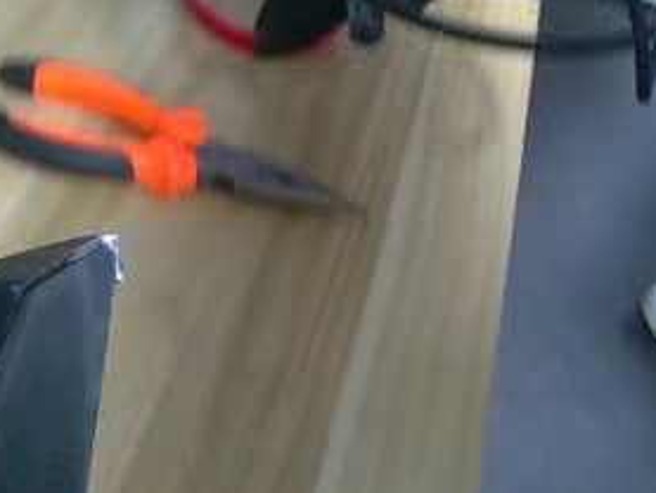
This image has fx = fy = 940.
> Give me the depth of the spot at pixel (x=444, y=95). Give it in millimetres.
Around 470 mm.
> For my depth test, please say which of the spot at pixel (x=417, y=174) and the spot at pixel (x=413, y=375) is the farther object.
The farther one is the spot at pixel (x=417, y=174).
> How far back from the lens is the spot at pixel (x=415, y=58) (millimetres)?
Its depth is about 486 mm.
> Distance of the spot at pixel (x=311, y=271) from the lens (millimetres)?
That's 372 mm.
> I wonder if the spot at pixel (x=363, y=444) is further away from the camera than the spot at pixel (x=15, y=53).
no
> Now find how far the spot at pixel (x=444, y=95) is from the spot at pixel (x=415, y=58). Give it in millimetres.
That's roughly 31 mm.
